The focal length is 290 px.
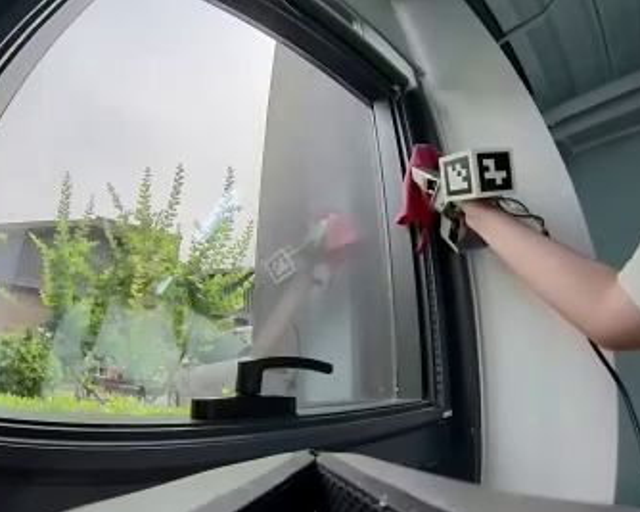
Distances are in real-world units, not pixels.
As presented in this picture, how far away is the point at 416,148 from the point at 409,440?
0.501m

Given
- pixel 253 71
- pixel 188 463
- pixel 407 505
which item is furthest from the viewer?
pixel 253 71

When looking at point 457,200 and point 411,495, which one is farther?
point 457,200

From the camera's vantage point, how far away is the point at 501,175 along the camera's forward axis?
35.6 centimetres

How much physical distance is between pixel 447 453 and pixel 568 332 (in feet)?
0.953

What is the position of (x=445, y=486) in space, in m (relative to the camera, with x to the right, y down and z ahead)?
(0.039, 0.068, 0.067)

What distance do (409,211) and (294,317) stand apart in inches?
11.87

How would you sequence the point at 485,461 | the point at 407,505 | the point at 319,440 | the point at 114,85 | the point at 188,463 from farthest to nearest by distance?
the point at 485,461 > the point at 114,85 > the point at 319,440 > the point at 188,463 > the point at 407,505

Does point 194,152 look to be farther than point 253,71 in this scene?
No

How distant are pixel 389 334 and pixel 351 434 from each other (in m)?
0.282

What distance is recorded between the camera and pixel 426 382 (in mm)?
452

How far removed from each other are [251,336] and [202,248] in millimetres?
128

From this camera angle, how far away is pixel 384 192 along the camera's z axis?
2.111ft

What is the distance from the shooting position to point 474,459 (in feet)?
1.266

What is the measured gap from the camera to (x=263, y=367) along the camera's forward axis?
0.286 m

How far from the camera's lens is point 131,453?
0.149m

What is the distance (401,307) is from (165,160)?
0.453 m

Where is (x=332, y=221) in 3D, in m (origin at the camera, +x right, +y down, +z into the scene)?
(0.022, -0.063, 0.526)

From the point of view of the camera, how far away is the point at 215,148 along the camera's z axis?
0.397 m

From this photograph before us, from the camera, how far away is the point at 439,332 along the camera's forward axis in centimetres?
47.7

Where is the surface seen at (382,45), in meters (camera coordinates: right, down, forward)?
(0.148, -0.509, 0.630)

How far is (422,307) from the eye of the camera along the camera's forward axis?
507mm

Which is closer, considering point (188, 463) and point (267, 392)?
point (188, 463)
